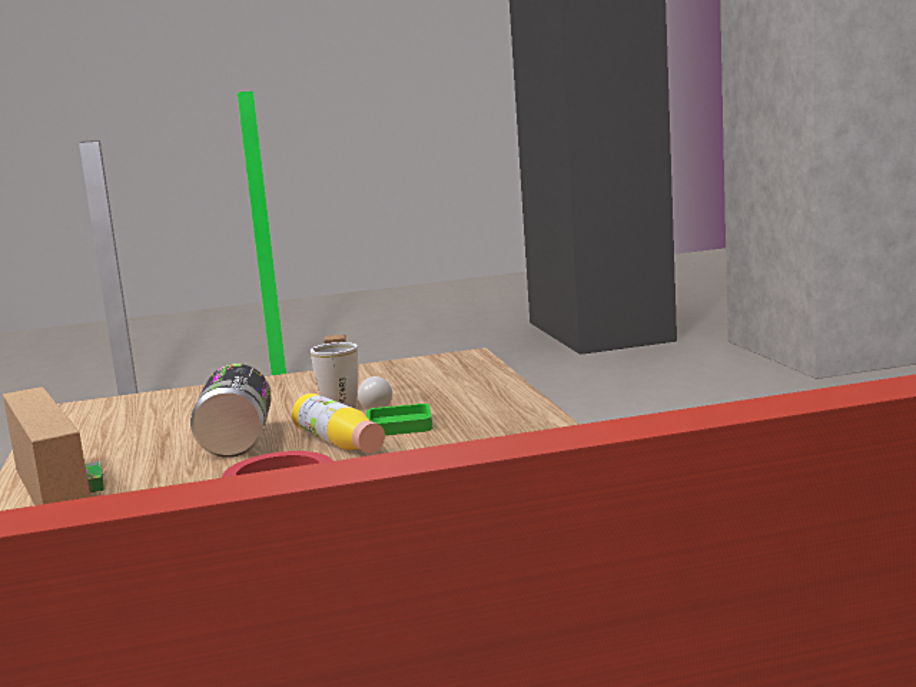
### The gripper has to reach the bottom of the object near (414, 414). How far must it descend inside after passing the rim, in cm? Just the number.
1

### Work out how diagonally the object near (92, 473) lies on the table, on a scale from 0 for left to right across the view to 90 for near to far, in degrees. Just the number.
71

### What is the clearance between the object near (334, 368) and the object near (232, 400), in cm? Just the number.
6

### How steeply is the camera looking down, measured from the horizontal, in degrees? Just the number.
13

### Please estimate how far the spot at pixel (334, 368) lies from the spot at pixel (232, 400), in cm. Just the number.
16

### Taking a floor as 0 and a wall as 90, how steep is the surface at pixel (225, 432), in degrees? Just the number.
90

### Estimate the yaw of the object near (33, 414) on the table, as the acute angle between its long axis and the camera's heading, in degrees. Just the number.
28

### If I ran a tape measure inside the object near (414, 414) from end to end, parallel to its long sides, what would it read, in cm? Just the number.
6

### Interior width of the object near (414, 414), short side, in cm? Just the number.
5

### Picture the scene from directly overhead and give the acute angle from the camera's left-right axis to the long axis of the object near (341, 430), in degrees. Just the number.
55

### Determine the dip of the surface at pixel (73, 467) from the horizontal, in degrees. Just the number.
90

